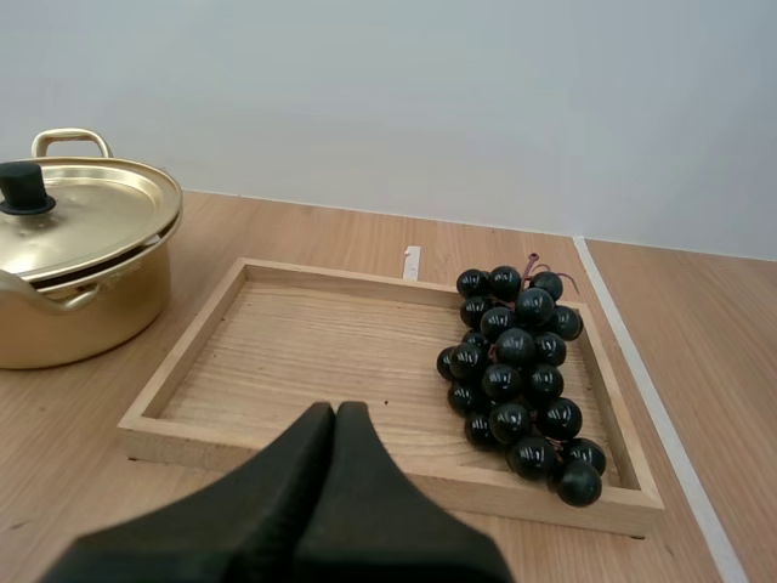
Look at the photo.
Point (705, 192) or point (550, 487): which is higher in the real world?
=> Point (705, 192).
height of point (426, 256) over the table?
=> About 0 cm.
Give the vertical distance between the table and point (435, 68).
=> About 14 cm.
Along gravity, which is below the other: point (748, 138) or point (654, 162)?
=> Point (654, 162).
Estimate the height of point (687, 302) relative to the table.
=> About 0 cm.
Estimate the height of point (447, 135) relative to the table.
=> About 9 cm.
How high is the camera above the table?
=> About 22 cm.
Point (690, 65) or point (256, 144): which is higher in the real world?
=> Point (690, 65).
